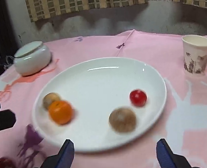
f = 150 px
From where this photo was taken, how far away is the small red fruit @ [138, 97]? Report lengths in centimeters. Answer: 25.0 cm
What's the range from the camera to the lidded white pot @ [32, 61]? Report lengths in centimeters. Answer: 44.7 cm
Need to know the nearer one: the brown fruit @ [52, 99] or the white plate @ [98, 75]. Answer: the brown fruit
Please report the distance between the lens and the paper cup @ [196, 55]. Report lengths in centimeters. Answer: 26.8 cm
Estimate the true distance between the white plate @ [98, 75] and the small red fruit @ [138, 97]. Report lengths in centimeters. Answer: 13.8 cm
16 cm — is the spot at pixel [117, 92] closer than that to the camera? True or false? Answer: false
